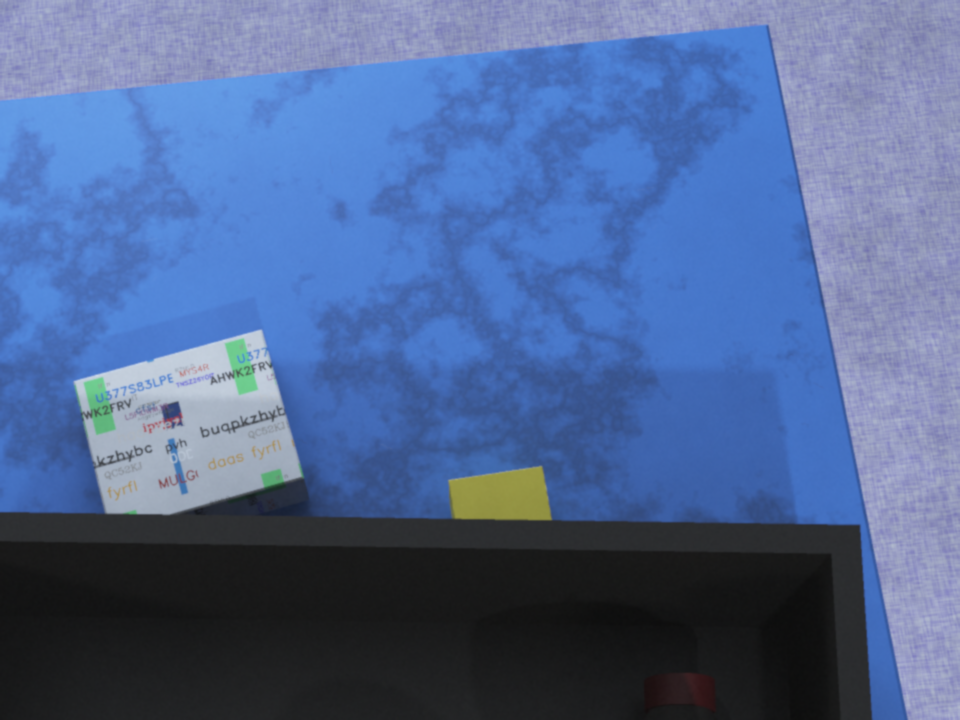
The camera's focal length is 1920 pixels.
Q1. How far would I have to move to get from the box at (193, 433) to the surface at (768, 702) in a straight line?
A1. 28.0 cm

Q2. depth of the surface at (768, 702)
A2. 84.3 cm

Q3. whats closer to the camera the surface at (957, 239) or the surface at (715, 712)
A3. The surface at (715, 712)

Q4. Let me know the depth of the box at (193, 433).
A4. 85.8 cm

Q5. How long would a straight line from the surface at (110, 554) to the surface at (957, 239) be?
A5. 119.3 cm

